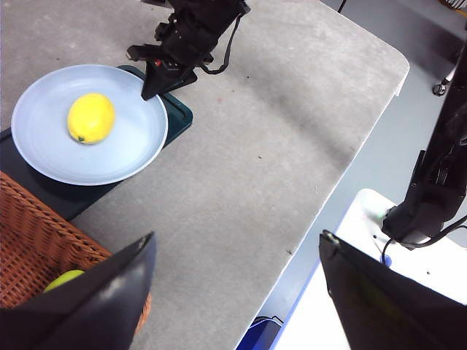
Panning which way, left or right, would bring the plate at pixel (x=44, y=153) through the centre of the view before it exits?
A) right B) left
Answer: B)
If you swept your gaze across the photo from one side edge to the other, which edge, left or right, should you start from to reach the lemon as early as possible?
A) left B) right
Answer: A)
